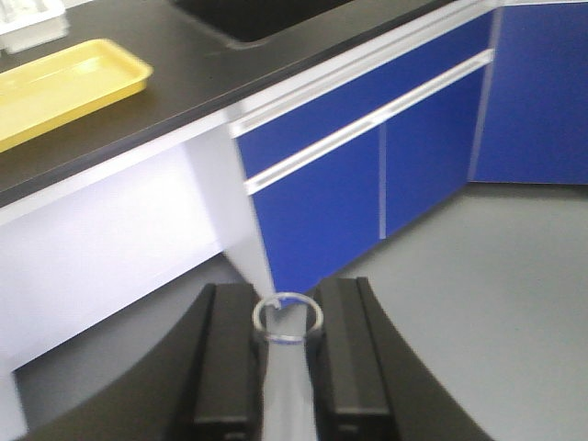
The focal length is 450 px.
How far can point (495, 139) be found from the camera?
1391mm

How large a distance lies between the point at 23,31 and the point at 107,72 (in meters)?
0.284

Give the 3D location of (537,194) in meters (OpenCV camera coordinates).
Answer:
(0.840, -0.021, 1.521)

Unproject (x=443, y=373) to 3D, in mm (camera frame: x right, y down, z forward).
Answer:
(392, 430, 1135)

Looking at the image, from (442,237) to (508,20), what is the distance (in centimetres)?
64.8

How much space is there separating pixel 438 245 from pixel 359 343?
1416mm

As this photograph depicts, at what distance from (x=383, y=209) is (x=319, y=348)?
1.231m

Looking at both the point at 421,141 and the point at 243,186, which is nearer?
the point at 243,186

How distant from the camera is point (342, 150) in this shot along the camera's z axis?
1.055 metres

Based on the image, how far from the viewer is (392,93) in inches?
41.67

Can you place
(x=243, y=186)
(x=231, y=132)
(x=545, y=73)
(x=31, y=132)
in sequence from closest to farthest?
(x=31, y=132) < (x=231, y=132) < (x=243, y=186) < (x=545, y=73)

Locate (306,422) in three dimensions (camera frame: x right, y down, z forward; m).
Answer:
(0.004, 0.047, 0.096)

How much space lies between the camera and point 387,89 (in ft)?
3.410

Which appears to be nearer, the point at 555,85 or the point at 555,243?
the point at 555,85

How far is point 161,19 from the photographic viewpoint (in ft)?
3.491

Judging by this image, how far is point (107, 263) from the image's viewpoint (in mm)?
1268

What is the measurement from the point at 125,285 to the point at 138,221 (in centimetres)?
22.2

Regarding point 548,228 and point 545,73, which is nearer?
point 545,73

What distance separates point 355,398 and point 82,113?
2.586 ft

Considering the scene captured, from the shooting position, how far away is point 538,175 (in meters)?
1.455

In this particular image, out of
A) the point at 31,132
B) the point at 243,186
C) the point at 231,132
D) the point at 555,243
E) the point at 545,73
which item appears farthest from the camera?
the point at 555,243

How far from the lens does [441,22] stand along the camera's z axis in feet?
3.362

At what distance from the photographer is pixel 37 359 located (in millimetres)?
1322
